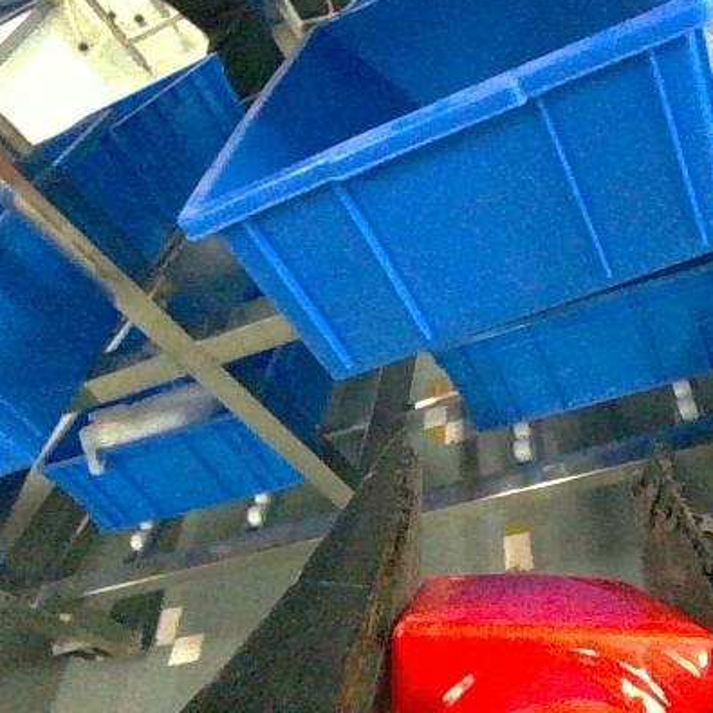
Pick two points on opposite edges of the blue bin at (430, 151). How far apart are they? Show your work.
Physical span ≈ 33.2 cm
Opposite edges: (192, 236), (706, 55)
Apparent span = √((706 − 192)² + (236 − 55)²) = 545 px
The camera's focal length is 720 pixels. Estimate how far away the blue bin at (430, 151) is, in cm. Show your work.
Distance from the camera = focal length × physical span / apparent span = 720 × 33.2 / 545 = 43.9 cm
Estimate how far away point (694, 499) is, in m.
0.082
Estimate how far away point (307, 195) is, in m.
0.444
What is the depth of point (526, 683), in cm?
6.7
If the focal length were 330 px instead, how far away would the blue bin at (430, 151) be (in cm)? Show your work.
Distance from the camera = focal length × physical span / apparent span = 330 × 33.2 / 545 = 20.1 cm
